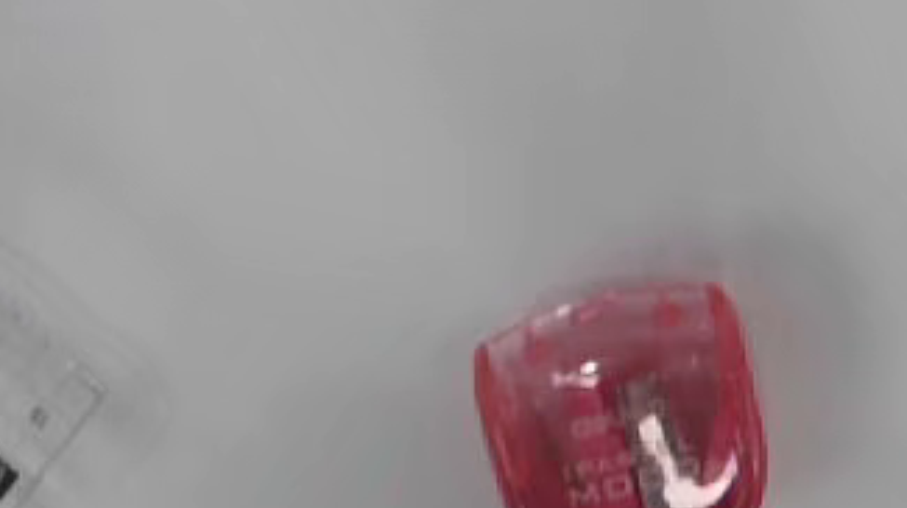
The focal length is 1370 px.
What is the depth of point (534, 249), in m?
0.191
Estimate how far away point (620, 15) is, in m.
0.183
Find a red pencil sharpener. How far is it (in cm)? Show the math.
Location: (620, 406)
Edges: (497, 479), (760, 414)
Size in pixels = √((760 − 497)² + (479 − 414)²) = 271 px
Real size ≈ 3.6 cm
Depth = focal length × real size / size in pixels = 1370 × 3.6 / 271 = 18.2 cm
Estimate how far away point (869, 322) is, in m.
0.192
